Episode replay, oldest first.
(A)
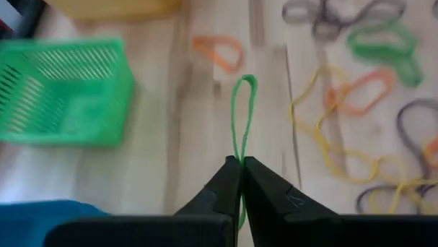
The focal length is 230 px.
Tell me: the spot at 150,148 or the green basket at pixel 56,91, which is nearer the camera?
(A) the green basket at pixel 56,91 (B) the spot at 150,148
B
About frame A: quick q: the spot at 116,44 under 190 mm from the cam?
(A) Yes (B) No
B
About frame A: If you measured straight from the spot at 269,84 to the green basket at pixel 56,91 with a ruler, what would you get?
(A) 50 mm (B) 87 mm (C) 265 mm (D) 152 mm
C
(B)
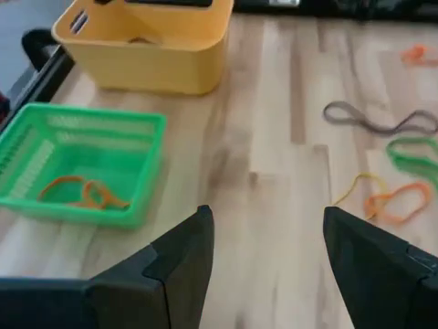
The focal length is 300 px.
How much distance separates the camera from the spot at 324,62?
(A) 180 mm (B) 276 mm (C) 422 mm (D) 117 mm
C
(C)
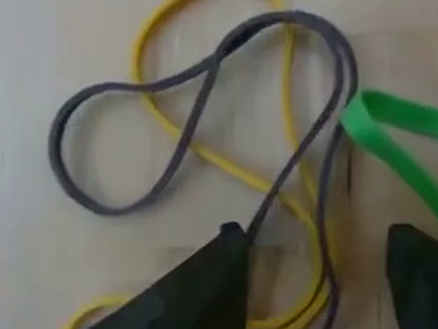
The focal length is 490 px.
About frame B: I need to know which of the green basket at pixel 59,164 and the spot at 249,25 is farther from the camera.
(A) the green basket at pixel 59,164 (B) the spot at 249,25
B
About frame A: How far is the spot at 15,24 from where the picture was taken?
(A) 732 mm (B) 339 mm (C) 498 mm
B
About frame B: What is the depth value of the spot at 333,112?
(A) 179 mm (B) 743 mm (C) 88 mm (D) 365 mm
D
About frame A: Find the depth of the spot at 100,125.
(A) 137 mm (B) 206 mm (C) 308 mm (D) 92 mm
B
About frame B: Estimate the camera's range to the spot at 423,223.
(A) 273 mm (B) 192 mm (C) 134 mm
A
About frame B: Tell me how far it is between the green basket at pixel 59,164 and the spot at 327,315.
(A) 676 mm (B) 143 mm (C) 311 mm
C
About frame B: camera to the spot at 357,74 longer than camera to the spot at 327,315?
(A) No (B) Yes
B
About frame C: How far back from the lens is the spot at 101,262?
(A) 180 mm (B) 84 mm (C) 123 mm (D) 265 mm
C
